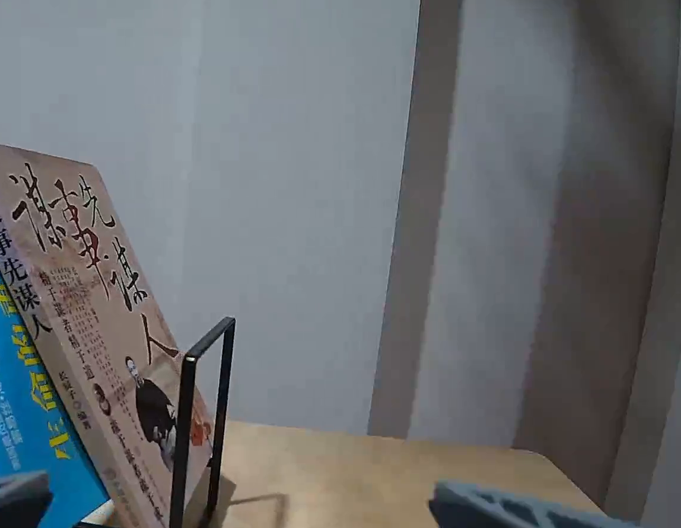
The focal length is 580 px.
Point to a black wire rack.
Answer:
(204, 418)

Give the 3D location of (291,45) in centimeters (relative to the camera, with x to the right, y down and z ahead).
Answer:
(-10.4, -50.5, 134.8)

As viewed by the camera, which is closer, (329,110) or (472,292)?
(329,110)

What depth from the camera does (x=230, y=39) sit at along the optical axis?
52.43 inches

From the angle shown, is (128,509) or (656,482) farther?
(656,482)

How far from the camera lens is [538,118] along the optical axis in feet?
5.31

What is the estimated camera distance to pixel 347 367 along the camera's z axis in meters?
1.42

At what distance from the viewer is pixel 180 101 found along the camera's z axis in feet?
4.88

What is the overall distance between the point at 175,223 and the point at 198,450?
1.22 meters

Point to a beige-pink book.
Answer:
[99, 308]

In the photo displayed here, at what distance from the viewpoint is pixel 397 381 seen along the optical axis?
5.314ft

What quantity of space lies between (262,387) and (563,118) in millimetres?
1075

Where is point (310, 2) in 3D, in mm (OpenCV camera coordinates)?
(-59, -603, 1345)

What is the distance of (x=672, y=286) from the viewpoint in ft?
5.17

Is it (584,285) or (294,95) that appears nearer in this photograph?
(294,95)

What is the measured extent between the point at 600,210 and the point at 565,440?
2.161ft

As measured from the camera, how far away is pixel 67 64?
1.45 meters

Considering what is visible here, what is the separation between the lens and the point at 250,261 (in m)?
1.38

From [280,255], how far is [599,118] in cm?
95.8
